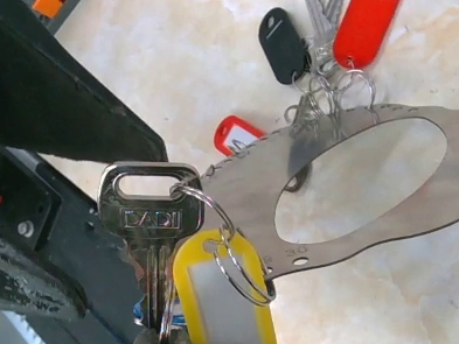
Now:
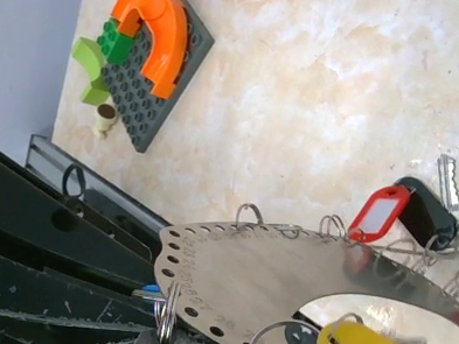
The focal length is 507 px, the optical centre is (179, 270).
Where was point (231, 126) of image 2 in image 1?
[119, 58]
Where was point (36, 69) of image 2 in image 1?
out of view
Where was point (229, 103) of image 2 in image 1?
[119, 32]
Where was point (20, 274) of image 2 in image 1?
moved
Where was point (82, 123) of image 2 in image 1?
out of view
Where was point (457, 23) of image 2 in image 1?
out of view
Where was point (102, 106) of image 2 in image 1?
out of view
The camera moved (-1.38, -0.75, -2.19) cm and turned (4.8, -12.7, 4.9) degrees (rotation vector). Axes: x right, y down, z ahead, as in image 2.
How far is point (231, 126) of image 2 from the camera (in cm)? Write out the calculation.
Match in image 1: (119, 58)
Lens distortion: small
With the camera's turn undone = (119, 58) rotated by (-4.8, 12.7, -4.9) degrees = (216, 108)
Disparity in y = 108 - 126 = -18 px
Pixels from centre = 108 - 270 = -162 px
Depth = (focal length * move down - pixels from centre * move ahead) / disparity = (507 * (-0.75) - (-162) * (-2.19)) / (-18) = (-380.25 - 354.78) / (-18) = -735.03 / (-18) = 40.8 cm
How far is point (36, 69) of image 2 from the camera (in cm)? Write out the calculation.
Match in image 1: out of view, so can't triangulate
Depth ≈ 68.2 cm
